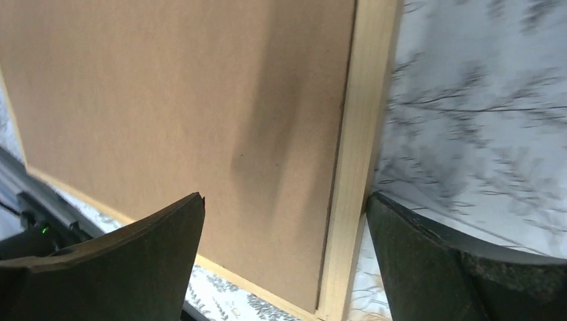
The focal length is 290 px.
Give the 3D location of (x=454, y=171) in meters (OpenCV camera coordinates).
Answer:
(0.075, 0.003, 0.128)

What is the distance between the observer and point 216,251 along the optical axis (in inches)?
8.52

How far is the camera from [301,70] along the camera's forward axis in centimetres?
14.4

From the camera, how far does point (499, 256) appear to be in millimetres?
67

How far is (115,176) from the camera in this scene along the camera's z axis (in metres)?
0.257

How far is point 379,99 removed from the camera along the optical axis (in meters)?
0.130

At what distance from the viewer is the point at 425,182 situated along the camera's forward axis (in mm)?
136

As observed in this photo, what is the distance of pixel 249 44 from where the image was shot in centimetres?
15.5

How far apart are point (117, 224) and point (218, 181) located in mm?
187

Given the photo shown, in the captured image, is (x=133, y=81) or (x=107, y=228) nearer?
(x=133, y=81)

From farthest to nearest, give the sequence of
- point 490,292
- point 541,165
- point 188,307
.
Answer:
point 188,307 > point 541,165 > point 490,292

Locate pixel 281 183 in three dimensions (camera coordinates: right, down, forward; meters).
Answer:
(-0.003, 0.012, 0.170)

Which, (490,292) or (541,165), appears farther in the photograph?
(541,165)

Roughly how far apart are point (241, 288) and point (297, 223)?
0.098m

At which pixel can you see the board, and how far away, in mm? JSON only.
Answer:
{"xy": [167, 87], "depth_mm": 194}

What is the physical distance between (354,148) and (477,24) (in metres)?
0.068

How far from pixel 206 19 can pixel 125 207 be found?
186 mm

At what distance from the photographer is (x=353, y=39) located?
12.8 centimetres
